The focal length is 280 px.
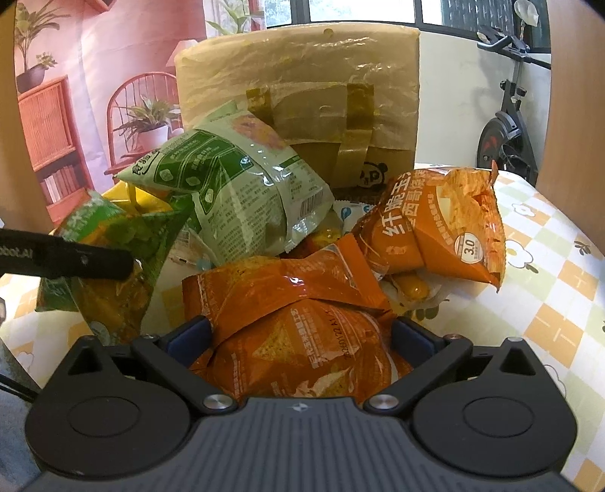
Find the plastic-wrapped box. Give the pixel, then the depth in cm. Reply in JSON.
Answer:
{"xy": [302, 76], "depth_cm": 25.4}

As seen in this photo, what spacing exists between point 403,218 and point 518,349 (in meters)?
0.126

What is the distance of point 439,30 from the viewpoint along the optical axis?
1134 mm

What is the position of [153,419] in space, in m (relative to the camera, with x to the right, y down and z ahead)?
(-0.030, 0.035, 0.045)

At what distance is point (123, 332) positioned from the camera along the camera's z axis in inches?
6.03

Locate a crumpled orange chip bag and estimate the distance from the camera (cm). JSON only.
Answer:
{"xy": [302, 322], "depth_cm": 11.4}

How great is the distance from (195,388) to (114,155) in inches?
45.38

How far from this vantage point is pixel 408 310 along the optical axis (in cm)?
20.0

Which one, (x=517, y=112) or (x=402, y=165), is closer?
(x=402, y=165)

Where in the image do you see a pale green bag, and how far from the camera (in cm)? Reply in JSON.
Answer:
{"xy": [235, 189], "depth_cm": 18.8}

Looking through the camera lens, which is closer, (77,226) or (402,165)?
(77,226)

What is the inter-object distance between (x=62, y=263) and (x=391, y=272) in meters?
0.203

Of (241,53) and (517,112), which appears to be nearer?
(241,53)

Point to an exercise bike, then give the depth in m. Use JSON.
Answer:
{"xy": [507, 125], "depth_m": 0.948}

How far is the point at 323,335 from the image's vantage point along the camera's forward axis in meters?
0.111

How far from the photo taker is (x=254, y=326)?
0.117 m

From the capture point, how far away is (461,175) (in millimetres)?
183

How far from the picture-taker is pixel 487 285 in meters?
0.212

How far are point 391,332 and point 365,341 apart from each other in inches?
0.71

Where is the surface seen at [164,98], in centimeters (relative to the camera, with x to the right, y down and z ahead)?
(-56.1, -63.7, 95.3)

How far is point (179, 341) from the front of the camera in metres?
0.097
